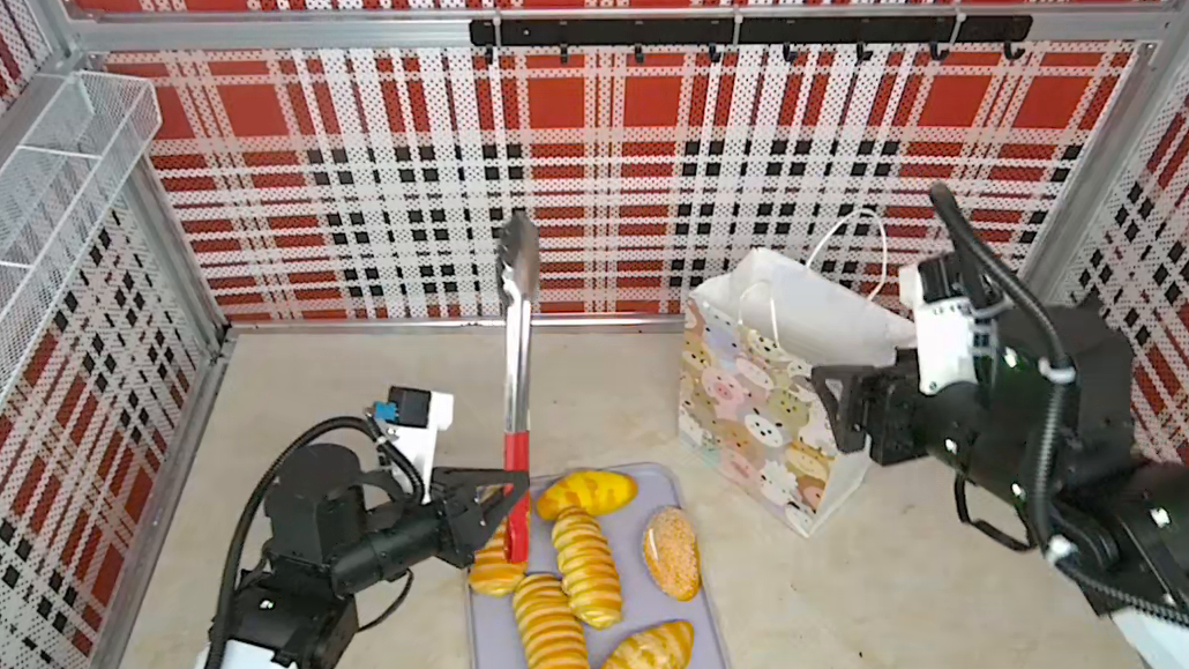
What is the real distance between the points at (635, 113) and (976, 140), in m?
0.425
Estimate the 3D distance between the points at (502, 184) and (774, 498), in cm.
52.7
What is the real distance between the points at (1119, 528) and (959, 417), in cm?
13.4
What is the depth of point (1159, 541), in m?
0.438
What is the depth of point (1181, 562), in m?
0.433
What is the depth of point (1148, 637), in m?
0.444
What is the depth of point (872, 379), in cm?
59.2
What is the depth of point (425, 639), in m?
0.929
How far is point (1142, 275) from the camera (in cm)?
100.2
